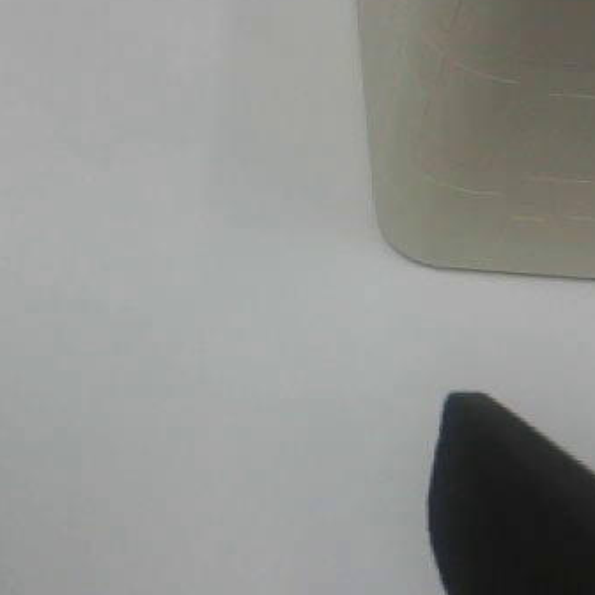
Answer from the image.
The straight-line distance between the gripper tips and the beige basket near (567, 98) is 27 cm.
